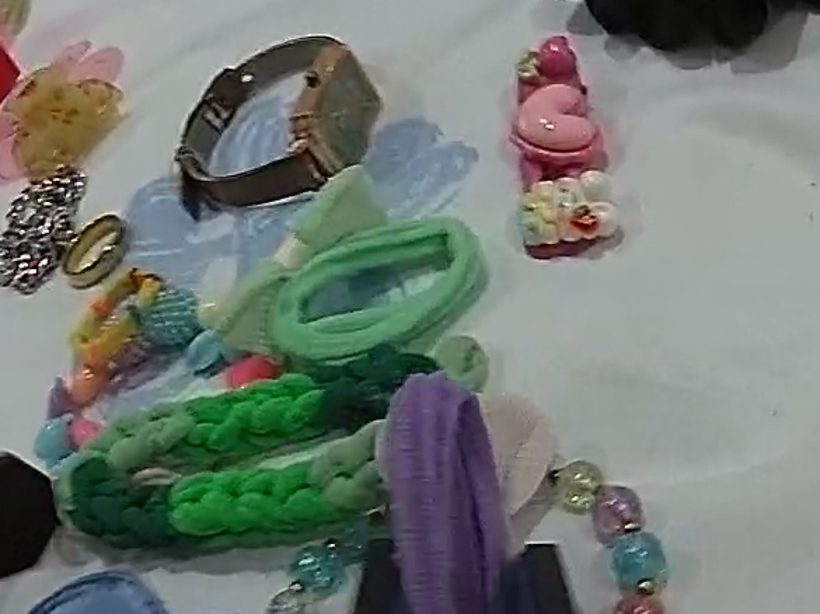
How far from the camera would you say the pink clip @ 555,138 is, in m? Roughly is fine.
0.18
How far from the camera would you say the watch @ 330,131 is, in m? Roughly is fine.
0.21
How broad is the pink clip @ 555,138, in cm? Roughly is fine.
2
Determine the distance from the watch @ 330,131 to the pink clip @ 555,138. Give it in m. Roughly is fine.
0.06
